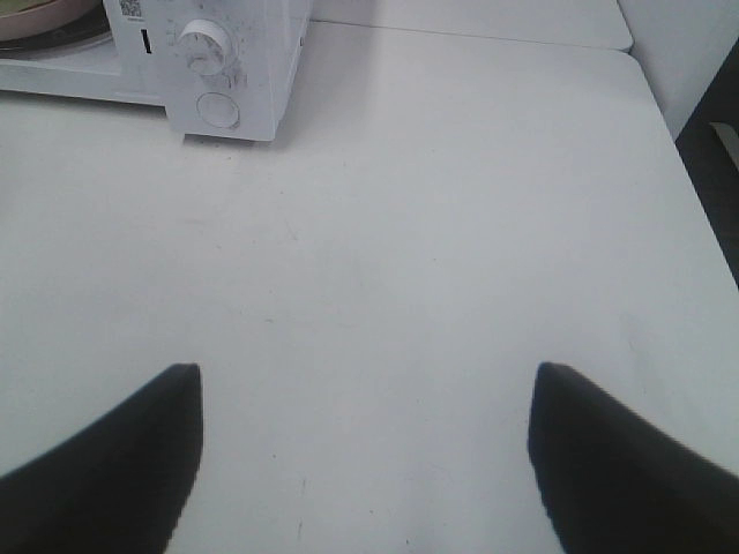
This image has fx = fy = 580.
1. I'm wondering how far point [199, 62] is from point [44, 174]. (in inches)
Roughly 6.9 in
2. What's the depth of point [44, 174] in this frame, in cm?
Roughly 49.6 cm
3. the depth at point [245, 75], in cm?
Roughly 46.5 cm
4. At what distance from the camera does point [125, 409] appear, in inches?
Roughly 3.7 in
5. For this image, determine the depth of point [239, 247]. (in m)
Roughly 0.459 m
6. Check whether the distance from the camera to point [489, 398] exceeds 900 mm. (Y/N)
N
